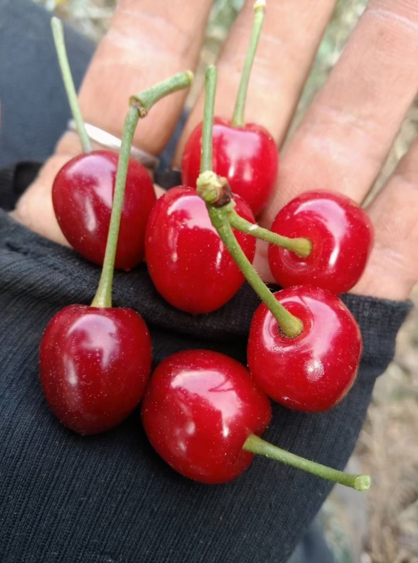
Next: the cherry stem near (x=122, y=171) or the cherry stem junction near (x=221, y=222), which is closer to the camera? The cherry stem junction is nearer.
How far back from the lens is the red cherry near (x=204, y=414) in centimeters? The depth is 14.0 centimeters.
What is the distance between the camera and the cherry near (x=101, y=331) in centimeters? The depth is 14.0 centimeters.
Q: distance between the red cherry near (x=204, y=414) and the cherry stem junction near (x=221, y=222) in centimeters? Best guess: 3.5 centimeters.
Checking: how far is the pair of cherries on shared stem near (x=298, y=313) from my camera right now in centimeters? The camera is 14.0 centimeters from the pair of cherries on shared stem near (x=298, y=313).
